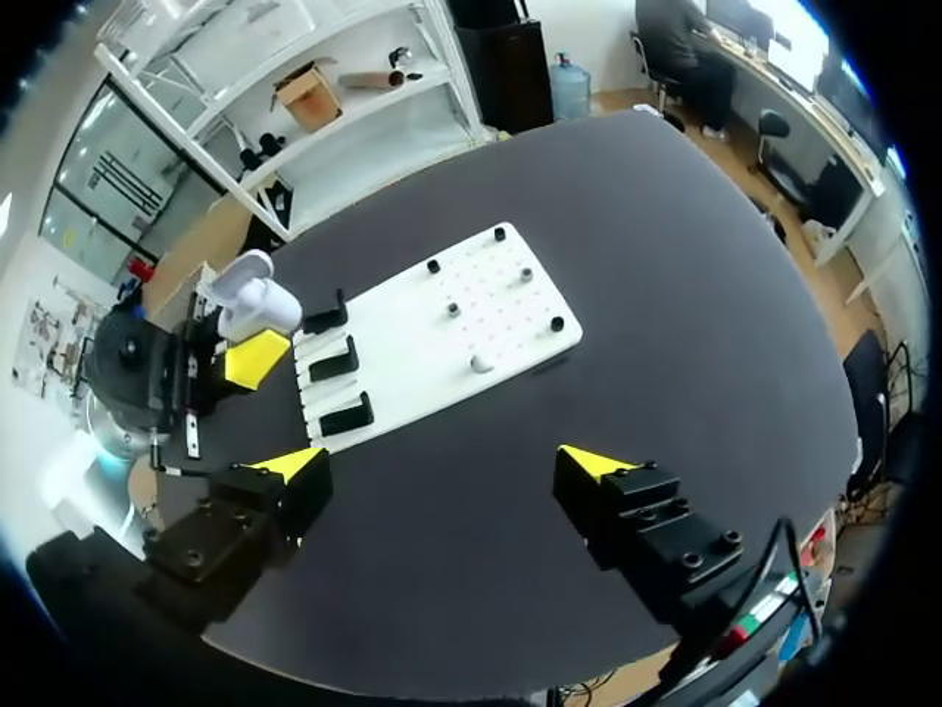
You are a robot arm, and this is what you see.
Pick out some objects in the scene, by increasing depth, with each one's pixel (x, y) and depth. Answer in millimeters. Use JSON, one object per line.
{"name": "white plastic device", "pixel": [252, 302], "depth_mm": 139}
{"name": "black plastic bracket", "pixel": [359, 416], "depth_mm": 271}
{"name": "black plastic bracket", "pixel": [336, 366], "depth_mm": 301}
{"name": "white pegboard", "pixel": [480, 312], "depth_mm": 304}
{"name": "black plastic bracket", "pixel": [317, 323], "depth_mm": 330}
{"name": "white metal shelf", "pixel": [358, 105], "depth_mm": 973}
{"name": "white metal shelf", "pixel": [383, 159], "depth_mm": 1445}

